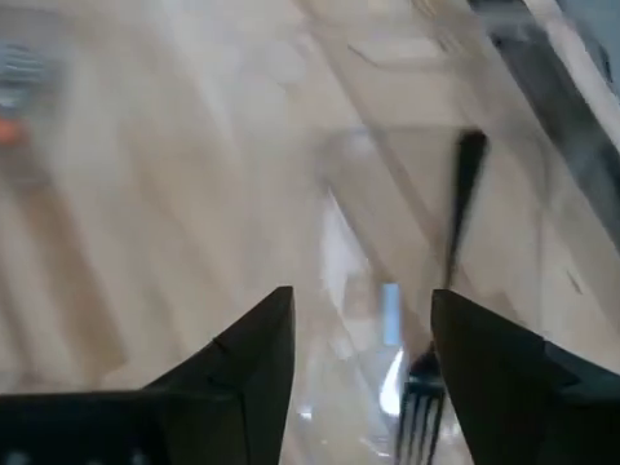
In my own camera frame, to point at the black utensil @ (423, 398) I have to go down.
Looking through the camera, the black utensil @ (423, 398) is about 10.1in away.
The sideways correction needed to align the end effector with the black utensil @ (423, 398) is 1.7in right.
